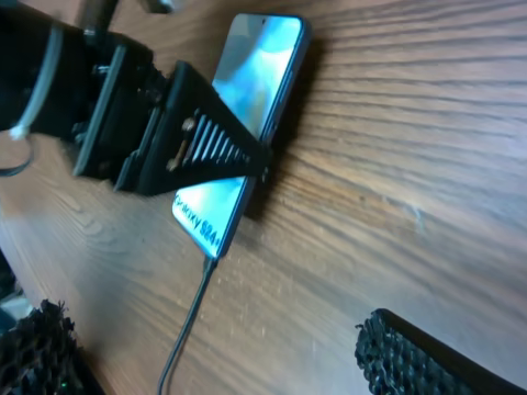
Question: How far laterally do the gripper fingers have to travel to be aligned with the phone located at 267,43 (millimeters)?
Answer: right by 25

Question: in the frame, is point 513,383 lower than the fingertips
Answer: yes

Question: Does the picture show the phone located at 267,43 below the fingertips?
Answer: no

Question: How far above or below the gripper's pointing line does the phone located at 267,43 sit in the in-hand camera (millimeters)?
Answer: up by 66

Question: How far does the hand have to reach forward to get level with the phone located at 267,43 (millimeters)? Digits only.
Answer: 164

